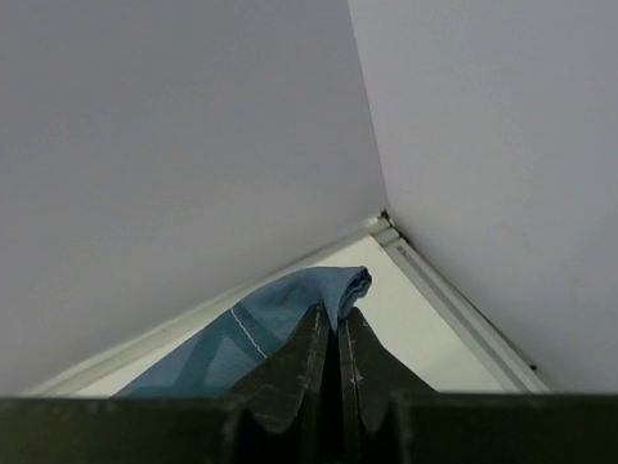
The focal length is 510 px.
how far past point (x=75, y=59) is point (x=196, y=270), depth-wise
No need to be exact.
226mm
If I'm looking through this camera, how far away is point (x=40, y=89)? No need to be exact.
524mm
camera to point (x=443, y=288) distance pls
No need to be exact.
704mm
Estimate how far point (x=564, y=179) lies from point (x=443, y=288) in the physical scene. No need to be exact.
320mm
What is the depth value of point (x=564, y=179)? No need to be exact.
410mm
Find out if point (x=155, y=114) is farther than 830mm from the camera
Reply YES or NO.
NO
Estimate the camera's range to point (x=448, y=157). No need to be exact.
570mm
